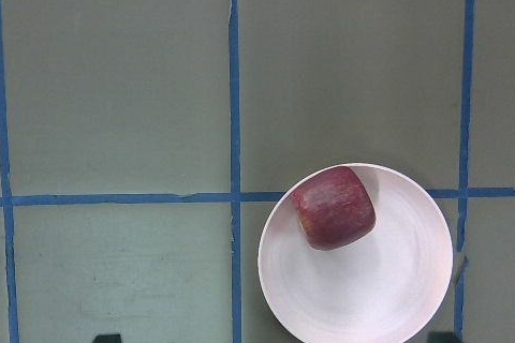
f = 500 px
- Roughly how far is the apple seen at x=336, y=207 from the plate seen at x=358, y=301 in the actual scene? In millimetres, please. Use a full sentence.
- The Euclidean distance from the apple seen at x=336, y=207 to the plate seen at x=358, y=301 measures 133 mm.
- Let me know the depth of the apple seen at x=336, y=207. In millimetres, please. Use a full sentence.
- The apple seen at x=336, y=207 sits 451 mm from the camera.
- Grasp planning: width of the apple seen at x=336, y=207? In millimetres, please. Use a full sentence.
- Width-wise, the apple seen at x=336, y=207 comes in at 66 mm.
